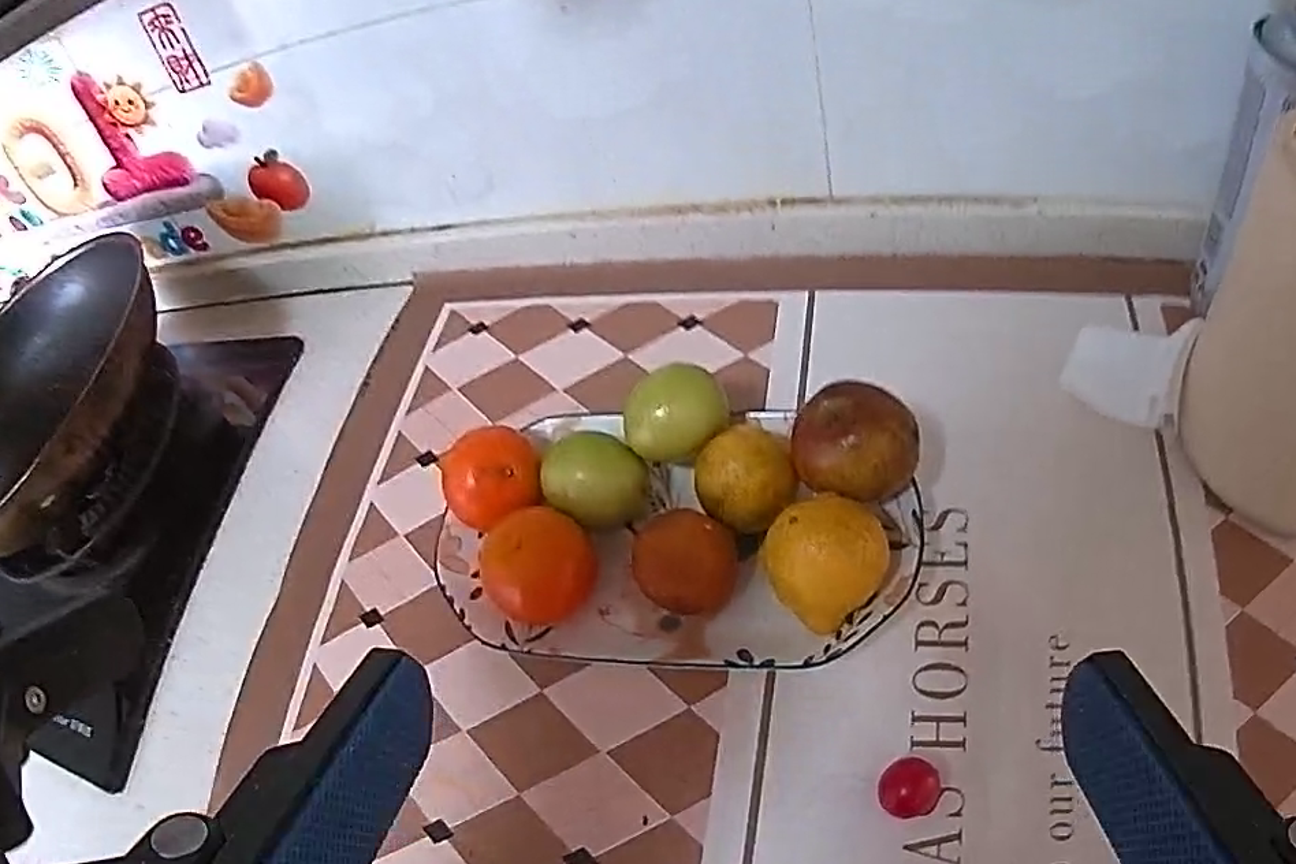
Q1. With the dark red apple as the goal, is the required motion of the black wok to the left or to the right in the image?
A1. right

Q2. Left or right: which way does the black wok travel to reach the lemon in this shot?
A2. right

Q3. Does the lemon have a width larger than 0.09 metres?
A3. nope

Q4. I'm curious, is the dark red apple narrower than 0.04 metres?
A4. nope

Q5. To reach the black wok in this image, which way should the lemon go vertically?
A5. up

